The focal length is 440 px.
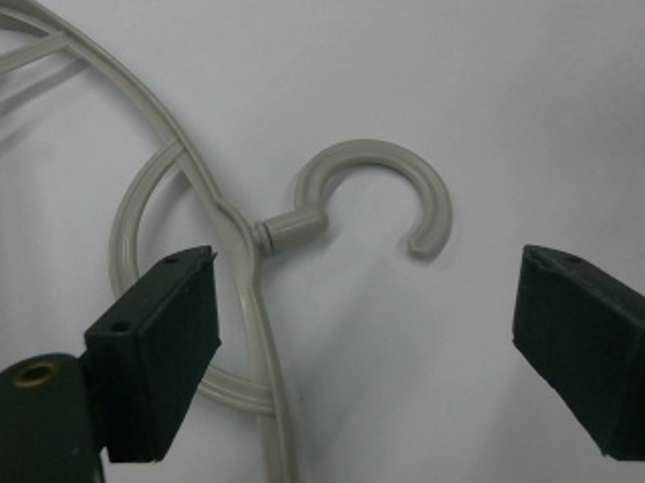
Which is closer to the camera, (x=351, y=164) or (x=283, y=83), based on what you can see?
(x=351, y=164)

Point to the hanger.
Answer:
(250, 302)

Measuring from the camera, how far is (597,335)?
75 mm

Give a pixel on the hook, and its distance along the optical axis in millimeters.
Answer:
(369, 151), 209 millimeters

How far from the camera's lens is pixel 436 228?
7.28 inches

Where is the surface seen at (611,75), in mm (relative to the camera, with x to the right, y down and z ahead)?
(140, -81, 207)

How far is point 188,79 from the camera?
264 mm

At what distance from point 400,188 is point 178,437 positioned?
5.39 inches

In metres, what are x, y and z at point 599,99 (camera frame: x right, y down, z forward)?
(0.131, -0.067, 0.202)

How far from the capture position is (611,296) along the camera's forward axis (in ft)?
0.24

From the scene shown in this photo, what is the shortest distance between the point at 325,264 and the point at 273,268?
2.3 cm

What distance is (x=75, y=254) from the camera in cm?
21.5

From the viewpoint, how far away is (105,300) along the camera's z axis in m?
0.20

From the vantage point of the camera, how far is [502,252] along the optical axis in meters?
0.17

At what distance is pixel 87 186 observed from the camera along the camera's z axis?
236 millimetres

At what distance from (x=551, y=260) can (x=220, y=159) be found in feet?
0.58

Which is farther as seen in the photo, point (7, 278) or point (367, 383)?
point (7, 278)

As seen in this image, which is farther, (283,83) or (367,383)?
(283,83)

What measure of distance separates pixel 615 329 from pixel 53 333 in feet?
0.69
